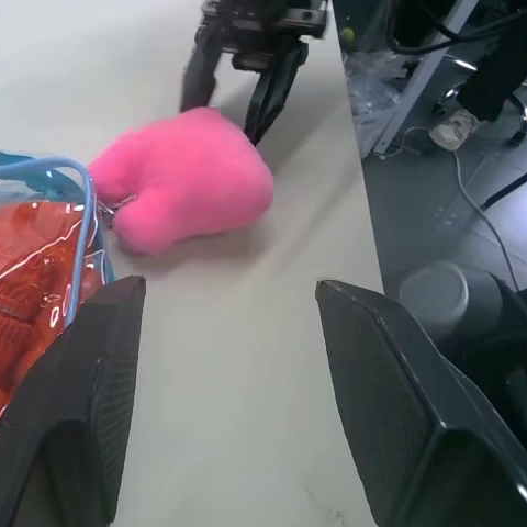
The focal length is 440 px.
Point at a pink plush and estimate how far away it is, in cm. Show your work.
Pixel: (197, 178)
Edges: (109, 204), (258, 154)
Apparent size = √((258 − 109)² + (204 − 154)²) = 157 px
Physical size ≈ 9.1 cm
Depth = focal length × physical size ÷ apparent size = 440 × 9.1 ÷ 157 = 25.5 cm
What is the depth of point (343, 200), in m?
0.31
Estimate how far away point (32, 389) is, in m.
0.06
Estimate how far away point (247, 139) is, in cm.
25.4
